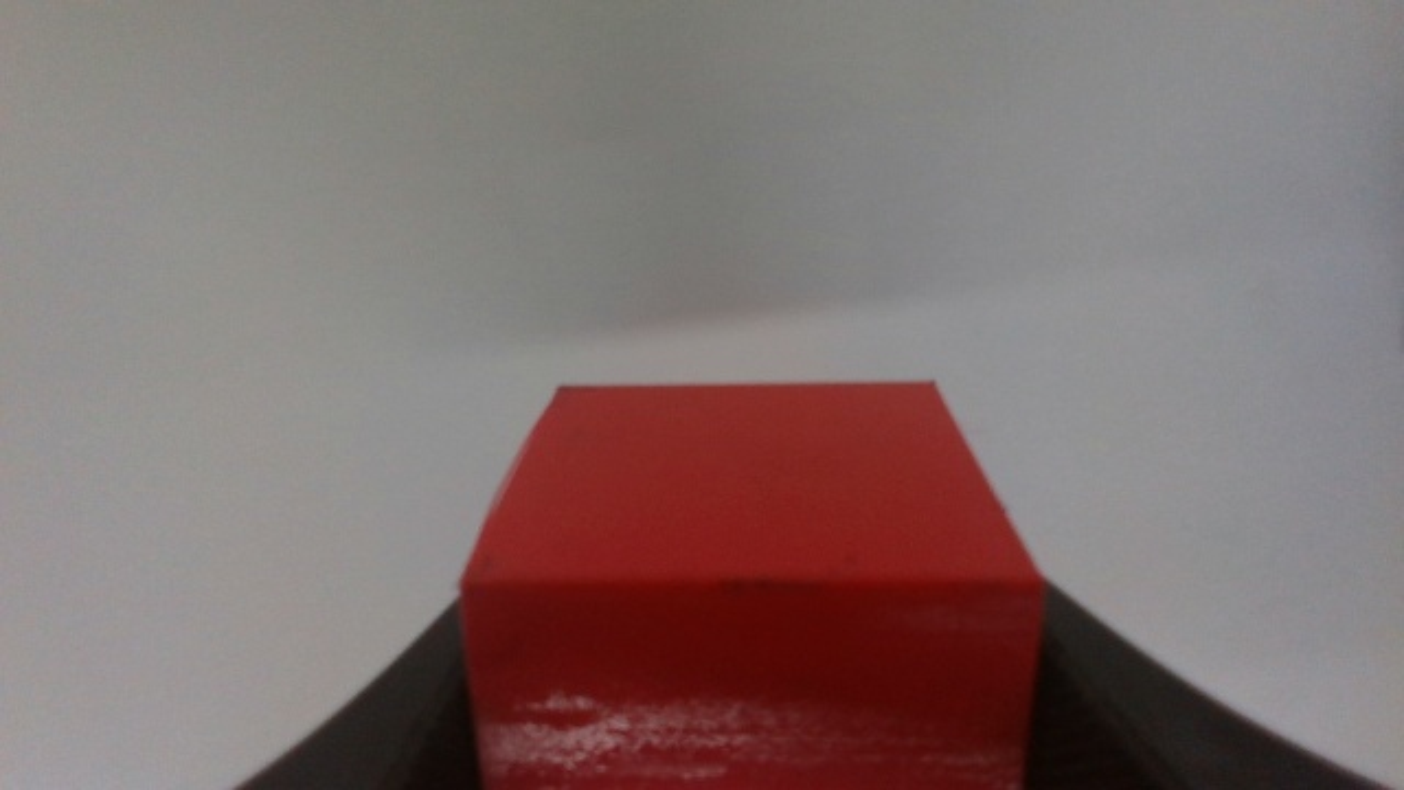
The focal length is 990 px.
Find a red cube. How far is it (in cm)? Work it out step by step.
Location: (753, 584)
Opposite edges: (463, 587), (1040, 587)
Size in pixels = 1040 - 463 = 577 px
Physical size ≈ 5.4 cm
Depth = focal length · physical size / size in pixels = 990 · 5.4 / 577 = 9.3 cm
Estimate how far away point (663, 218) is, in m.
0.175
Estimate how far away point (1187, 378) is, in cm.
18.1
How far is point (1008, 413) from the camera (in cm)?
18.3
